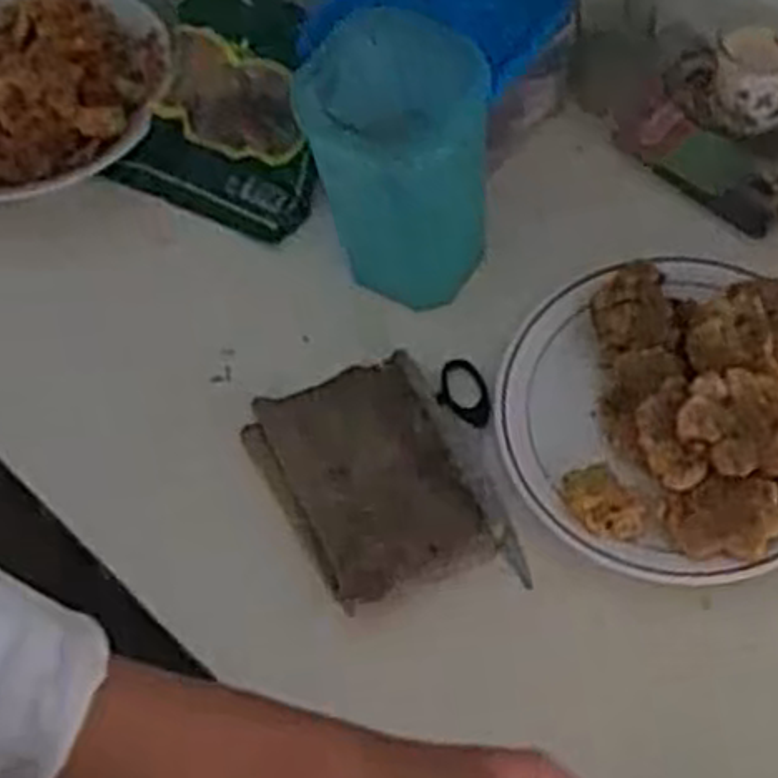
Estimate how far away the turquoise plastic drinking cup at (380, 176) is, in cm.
74.5
